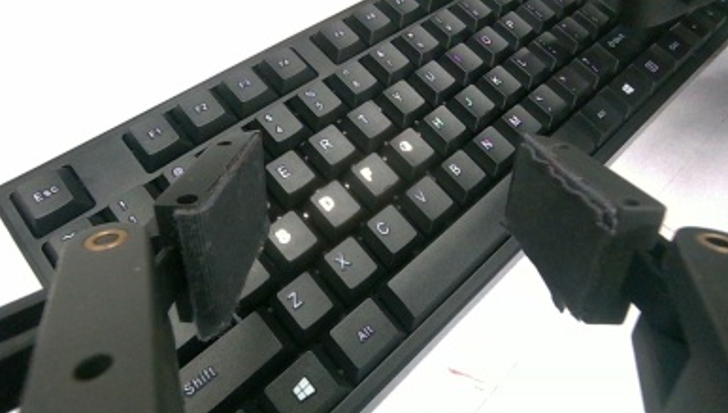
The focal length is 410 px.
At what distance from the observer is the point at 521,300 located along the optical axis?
157mm

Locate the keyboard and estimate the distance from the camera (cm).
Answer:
(413, 115), 16.3 cm

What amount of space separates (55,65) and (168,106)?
69mm

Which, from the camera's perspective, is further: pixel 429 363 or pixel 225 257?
pixel 429 363

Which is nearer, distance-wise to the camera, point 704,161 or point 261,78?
point 261,78

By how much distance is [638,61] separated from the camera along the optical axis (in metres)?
0.196

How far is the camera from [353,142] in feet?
0.512

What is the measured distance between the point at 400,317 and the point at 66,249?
93 millimetres

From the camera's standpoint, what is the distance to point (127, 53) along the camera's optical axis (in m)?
0.181

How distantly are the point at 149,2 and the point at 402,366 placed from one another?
0.202 metres

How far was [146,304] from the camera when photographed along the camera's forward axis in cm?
6.0

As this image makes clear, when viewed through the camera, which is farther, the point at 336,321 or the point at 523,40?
the point at 523,40

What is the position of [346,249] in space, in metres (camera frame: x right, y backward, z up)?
(-0.006, -0.135, -0.014)

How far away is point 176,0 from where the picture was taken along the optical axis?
0.655 feet

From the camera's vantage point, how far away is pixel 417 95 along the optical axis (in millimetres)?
165

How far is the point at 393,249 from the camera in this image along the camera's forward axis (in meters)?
0.137

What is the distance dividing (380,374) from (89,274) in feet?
0.287

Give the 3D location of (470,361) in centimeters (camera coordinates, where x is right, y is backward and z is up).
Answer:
(3.7, -14.4, -5.4)
